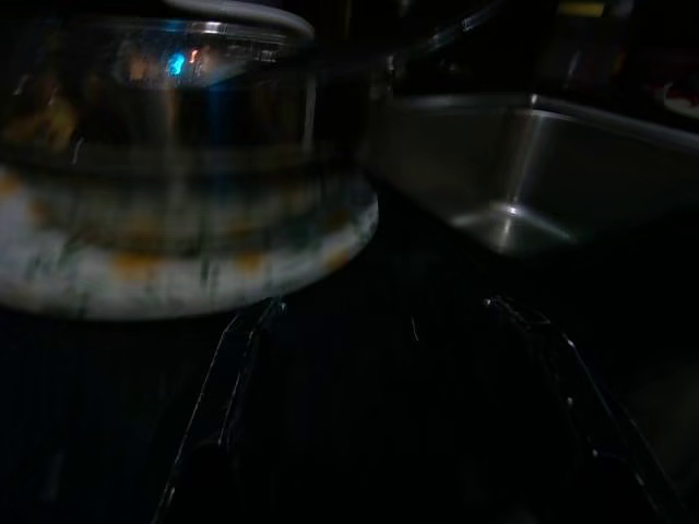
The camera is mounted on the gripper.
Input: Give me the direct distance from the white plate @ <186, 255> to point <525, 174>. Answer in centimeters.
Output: Best guess: 68.4 centimeters.
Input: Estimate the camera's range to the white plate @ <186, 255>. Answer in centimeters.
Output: About 18.3 centimeters from the camera.
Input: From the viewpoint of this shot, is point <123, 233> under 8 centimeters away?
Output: Nope.
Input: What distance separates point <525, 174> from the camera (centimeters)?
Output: It's 74.6 centimeters away.
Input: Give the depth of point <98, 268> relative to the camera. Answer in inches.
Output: Maybe 6.7 inches.
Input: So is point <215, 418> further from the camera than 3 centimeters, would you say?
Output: Yep.
